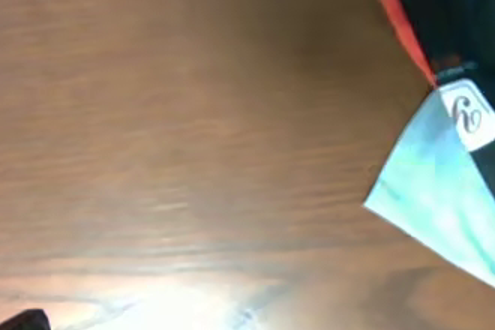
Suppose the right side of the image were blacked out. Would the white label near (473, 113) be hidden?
yes
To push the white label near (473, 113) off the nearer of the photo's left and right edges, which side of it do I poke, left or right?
left
